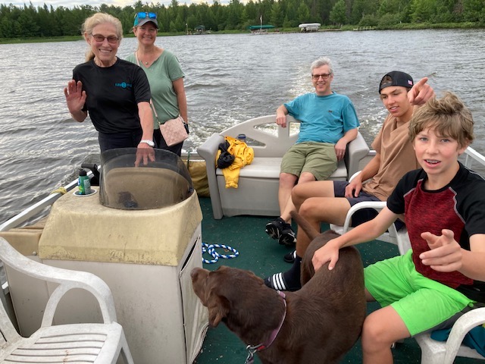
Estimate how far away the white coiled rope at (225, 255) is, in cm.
331.6
